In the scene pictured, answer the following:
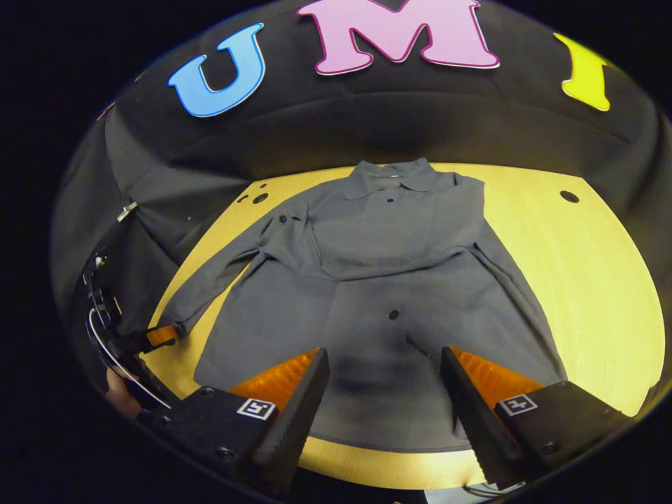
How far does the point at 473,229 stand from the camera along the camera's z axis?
286mm

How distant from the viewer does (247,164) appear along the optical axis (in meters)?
0.623

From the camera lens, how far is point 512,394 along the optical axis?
0.185 ft

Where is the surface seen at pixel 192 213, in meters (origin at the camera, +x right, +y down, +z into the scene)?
(-0.571, -0.171, 0.738)

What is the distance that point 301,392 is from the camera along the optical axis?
0.090 metres

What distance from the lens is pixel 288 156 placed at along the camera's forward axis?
0.582 meters

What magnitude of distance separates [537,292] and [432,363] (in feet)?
0.625

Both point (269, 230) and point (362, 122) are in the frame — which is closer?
point (269, 230)

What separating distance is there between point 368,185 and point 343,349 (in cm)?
40.5

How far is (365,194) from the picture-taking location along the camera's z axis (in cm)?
47.7

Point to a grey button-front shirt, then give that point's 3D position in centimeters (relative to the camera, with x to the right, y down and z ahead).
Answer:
(376, 280), at (5.6, 4.5, 30.3)

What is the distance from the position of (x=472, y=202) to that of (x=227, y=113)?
2.043ft

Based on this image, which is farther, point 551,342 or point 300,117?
point 300,117

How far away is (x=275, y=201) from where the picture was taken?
1.917 feet

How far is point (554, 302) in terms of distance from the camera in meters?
0.189

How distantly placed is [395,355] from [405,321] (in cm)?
4.9

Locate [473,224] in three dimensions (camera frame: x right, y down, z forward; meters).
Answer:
(0.210, -0.051, 0.297)

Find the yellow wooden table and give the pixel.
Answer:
(593,280)

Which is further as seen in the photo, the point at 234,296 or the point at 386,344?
the point at 234,296
